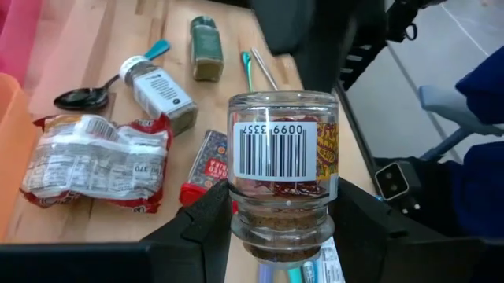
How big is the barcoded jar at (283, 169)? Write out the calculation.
Real size ~ 5.7 cm
Edge pixels: (283, 91), (283, 266)
Size in the image = 266 - 91 = 175 px
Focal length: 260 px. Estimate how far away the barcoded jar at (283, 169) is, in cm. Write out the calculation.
Depth = focal length * real size / size in the image = 260 * 5.7 / 175 = 8.5 cm
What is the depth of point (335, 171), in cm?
8.5
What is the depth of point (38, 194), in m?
0.215
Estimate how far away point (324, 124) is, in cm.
8.0
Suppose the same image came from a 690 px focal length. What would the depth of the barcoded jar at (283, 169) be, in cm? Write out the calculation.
Depth = focal length * real size / size in the image = 690 * 5.7 / 175 = 22.5 cm
